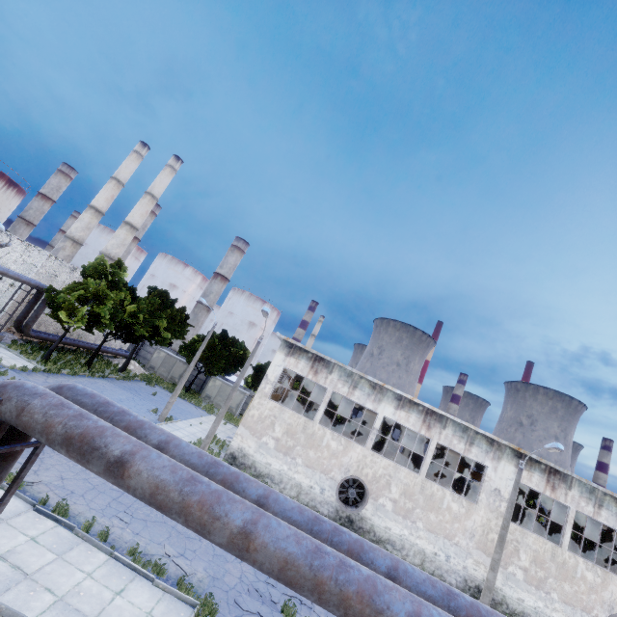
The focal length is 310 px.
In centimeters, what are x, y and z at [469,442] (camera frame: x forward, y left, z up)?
(2202, -1146, -953)

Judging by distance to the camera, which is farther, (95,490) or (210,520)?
(95,490)

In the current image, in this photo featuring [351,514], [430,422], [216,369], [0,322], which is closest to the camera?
[351,514]

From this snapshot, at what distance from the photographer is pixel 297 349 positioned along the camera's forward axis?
23922mm

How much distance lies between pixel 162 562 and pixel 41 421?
936 cm

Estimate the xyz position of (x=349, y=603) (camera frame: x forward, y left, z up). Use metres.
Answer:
(3.64, -0.48, -3.48)

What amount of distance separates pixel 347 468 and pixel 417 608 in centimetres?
1949

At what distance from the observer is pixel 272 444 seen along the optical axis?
2211cm

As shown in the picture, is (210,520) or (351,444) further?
(351,444)

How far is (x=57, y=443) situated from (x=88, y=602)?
280 inches

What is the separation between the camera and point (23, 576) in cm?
769

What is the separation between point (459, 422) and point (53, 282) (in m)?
37.2

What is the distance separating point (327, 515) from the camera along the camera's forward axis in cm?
2088

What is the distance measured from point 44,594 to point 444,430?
22019 mm

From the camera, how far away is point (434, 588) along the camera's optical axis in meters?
4.60

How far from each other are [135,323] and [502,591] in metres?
34.5

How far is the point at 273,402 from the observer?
75.1 feet

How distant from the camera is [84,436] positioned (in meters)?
4.19

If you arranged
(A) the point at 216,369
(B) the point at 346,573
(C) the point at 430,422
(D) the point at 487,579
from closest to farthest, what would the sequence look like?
(B) the point at 346,573, (D) the point at 487,579, (C) the point at 430,422, (A) the point at 216,369

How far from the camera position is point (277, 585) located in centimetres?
1202

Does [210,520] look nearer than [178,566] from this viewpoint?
Yes

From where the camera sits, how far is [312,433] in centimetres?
2228

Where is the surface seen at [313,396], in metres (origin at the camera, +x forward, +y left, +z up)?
(47.81, -0.82, -13.67)
